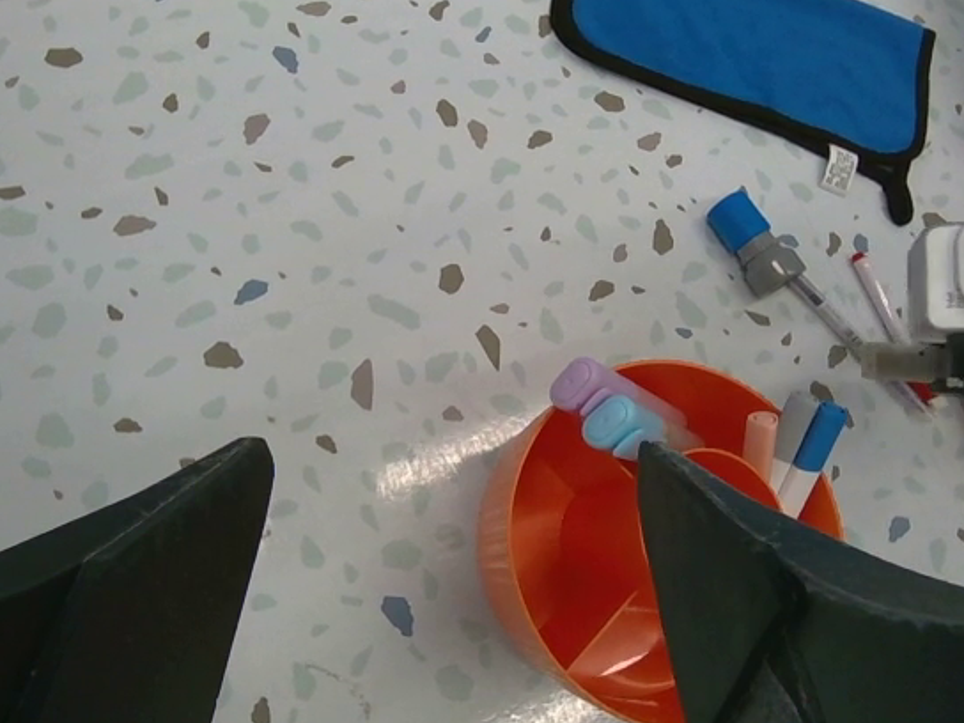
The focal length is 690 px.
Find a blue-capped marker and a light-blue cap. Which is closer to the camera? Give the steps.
Blue-capped marker: pixel (617, 424), depth ≈ 25.5 cm
Light-blue cap: pixel (830, 419), depth ≈ 28.5 cm
Comparison: 25.5 < 28.5
Answer: blue-capped marker
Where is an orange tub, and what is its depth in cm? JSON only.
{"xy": [567, 578], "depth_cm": 33.1}
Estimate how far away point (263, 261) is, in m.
0.376
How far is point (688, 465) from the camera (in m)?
0.125
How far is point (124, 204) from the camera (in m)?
0.369
